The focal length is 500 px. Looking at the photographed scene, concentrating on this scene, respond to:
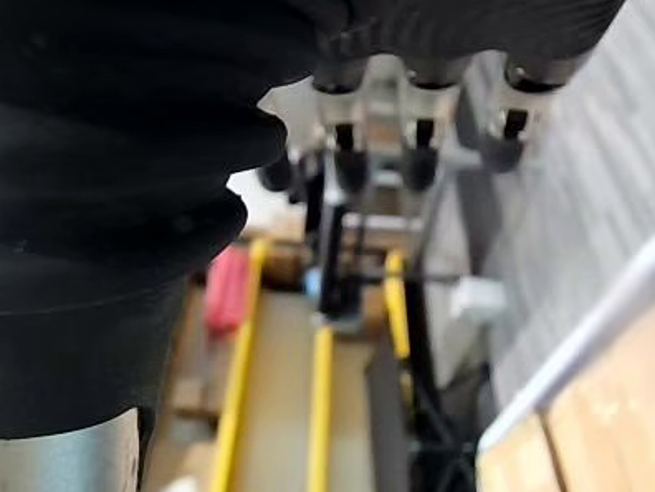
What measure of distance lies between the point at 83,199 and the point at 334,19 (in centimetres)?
3.9

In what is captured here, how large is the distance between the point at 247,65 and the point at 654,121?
44.10 inches

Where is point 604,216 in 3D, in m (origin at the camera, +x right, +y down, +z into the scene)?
(0.619, -0.066, 1.088)

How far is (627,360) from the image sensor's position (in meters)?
0.266

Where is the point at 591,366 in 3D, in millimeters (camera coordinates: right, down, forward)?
(162, 74, 300)

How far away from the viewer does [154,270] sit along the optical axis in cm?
6.3

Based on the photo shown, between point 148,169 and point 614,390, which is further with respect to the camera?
point 614,390

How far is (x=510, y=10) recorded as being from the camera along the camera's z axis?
85 mm

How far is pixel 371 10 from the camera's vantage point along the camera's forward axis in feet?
0.232

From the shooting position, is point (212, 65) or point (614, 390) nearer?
point (212, 65)

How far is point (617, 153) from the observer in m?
1.059

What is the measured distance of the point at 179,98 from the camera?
5.8 centimetres

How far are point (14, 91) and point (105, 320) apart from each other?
2.9cm

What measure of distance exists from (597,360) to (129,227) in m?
0.307

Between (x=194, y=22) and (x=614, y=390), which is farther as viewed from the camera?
(x=614, y=390)

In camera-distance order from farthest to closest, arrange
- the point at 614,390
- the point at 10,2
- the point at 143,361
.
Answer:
the point at 614,390 → the point at 143,361 → the point at 10,2

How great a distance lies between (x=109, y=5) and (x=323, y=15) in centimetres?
2.8

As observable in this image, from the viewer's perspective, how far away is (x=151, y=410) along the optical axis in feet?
0.266

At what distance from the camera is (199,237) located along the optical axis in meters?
0.067

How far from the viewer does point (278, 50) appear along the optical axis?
6.3 centimetres

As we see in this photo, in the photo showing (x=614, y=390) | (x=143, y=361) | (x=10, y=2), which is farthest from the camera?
(x=614, y=390)

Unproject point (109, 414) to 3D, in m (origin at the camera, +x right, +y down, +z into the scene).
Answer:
(-0.031, 0.024, 0.073)
